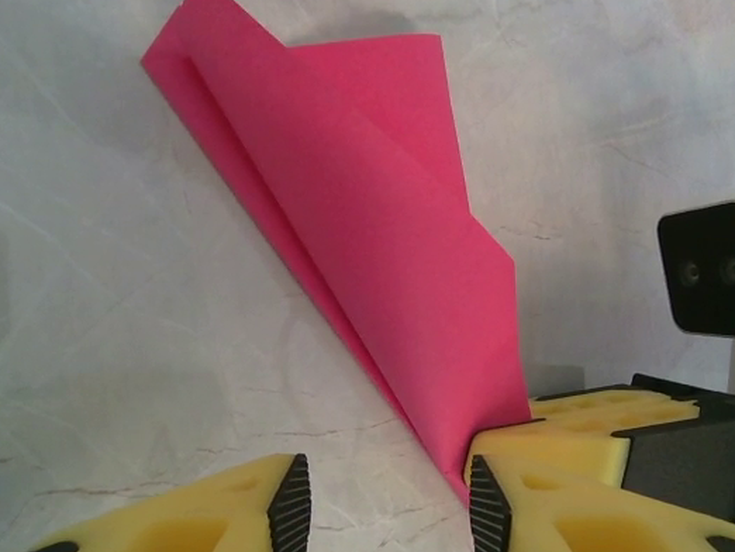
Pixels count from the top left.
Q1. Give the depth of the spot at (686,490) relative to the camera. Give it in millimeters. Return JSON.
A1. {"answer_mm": 131}

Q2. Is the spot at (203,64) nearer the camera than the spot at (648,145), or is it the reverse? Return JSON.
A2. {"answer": "spot at (203,64)"}

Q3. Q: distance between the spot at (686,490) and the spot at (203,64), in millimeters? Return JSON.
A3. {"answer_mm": 146}

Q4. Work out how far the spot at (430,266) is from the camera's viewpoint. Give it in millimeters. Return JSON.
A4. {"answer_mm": 131}

